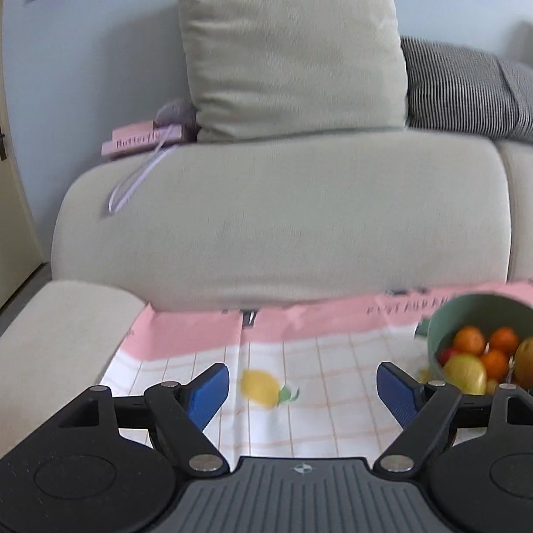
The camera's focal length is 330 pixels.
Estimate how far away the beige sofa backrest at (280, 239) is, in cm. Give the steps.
Actual span ≈ 29.2 cm
Endpoints: (273, 142), (286, 302)
Span in pixels = sqrt((286 - 273)^2 + (302 - 142)^2) = 161 px
Depth = focal length * actual span / span in pixels = 330 * 29.2 / 161 = 59.9 cm
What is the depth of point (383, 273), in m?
0.579
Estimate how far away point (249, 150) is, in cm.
54.4
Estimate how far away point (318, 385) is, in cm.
40.2
